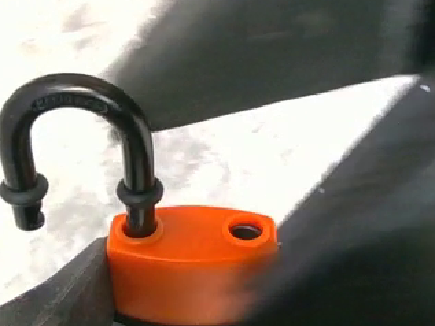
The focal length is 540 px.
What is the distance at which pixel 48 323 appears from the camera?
0.288ft

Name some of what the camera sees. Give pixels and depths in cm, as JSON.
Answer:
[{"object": "black shackle", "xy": [69, 92], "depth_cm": 10.9}, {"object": "orange padlock", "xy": [191, 264], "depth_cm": 12.4}]

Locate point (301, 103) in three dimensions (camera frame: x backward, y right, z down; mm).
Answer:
(-356, 55, -39)

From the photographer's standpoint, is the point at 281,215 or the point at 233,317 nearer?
the point at 233,317

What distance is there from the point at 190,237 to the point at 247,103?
0.04 meters

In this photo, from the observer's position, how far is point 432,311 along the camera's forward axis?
0.194 ft

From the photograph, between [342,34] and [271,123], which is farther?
[271,123]

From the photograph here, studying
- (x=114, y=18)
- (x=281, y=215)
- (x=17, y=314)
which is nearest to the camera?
(x=17, y=314)

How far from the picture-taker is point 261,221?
0.13 meters

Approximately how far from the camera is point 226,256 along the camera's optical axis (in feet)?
0.41

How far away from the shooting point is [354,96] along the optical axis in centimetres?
37.8

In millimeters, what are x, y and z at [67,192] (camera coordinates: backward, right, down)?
(-283, -79, 16)

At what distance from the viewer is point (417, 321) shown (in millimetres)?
61

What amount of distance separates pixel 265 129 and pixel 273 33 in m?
0.23

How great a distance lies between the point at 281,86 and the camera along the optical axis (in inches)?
4.87

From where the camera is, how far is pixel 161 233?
13.1 centimetres

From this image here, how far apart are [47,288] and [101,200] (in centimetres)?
18.7
